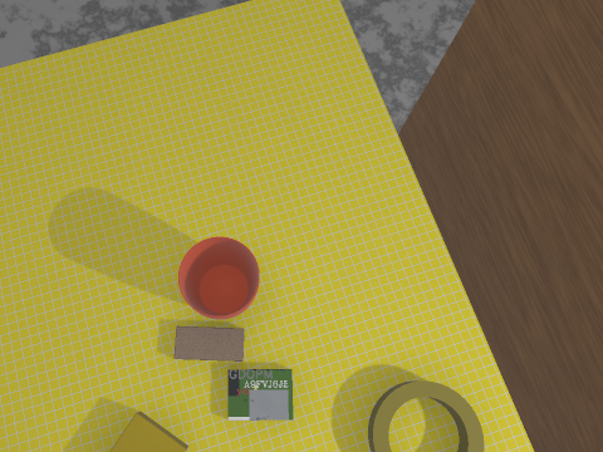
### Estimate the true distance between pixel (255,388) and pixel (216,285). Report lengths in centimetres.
~11.4 cm

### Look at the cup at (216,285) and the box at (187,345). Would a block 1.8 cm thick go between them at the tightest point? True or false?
false

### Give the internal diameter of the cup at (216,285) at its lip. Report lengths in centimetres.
~7.4 cm

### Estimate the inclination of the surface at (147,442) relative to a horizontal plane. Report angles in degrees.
~0 deg

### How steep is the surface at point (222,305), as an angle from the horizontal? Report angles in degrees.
~1 deg

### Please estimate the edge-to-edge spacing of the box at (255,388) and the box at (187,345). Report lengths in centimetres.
~0.8 cm

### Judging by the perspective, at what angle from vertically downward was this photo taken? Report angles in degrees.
~17 deg

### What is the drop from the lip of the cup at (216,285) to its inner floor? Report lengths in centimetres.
~7.4 cm

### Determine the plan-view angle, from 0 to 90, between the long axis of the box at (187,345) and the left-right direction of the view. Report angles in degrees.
~1 deg

